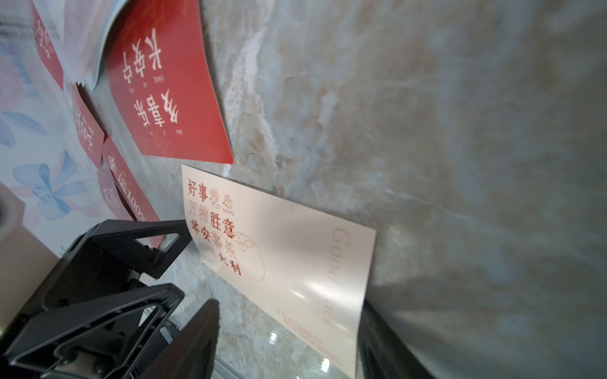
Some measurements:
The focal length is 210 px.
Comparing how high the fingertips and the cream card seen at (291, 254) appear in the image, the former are lower.
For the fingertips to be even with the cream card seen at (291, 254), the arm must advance 1.0 in.
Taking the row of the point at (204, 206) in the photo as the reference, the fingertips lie below it.
